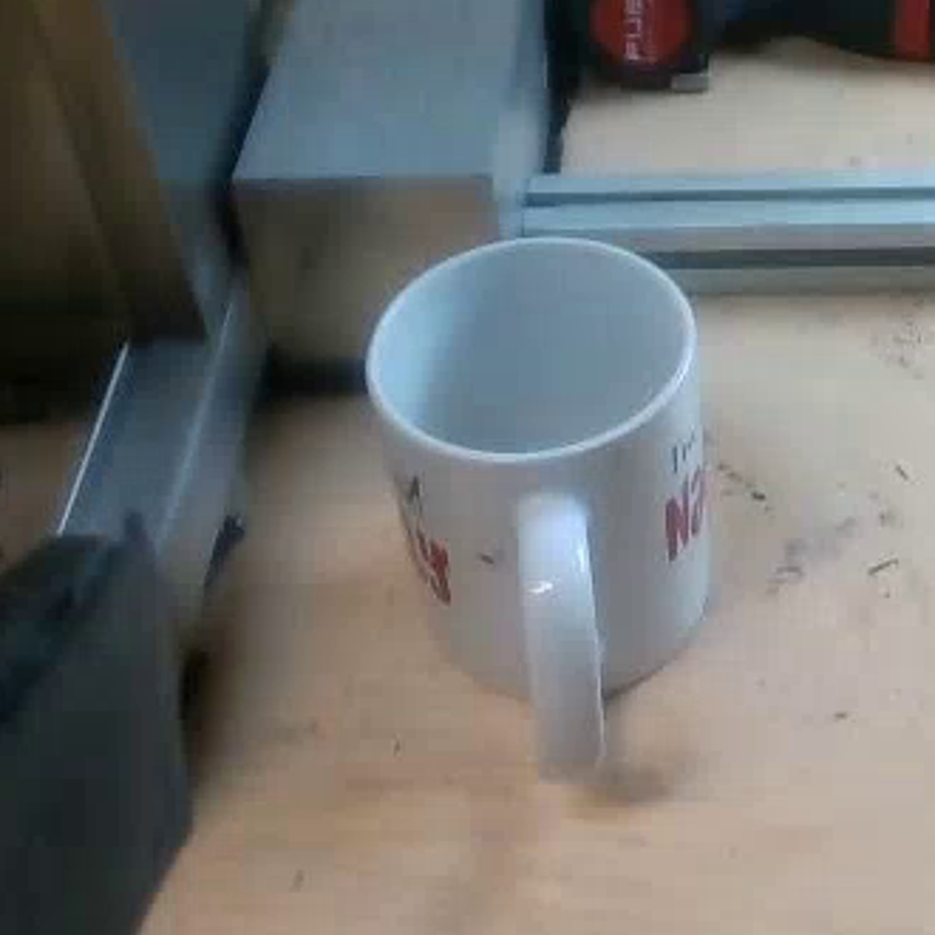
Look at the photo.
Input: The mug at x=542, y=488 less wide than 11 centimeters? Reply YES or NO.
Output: YES.
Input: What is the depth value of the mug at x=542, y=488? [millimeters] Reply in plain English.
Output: Measured from the camera, the mug at x=542, y=488 is 407 millimeters away.
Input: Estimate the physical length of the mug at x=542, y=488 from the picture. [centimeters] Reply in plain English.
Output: Measured along its longest side, the mug at x=542, y=488 is about 12.4 centimeters.
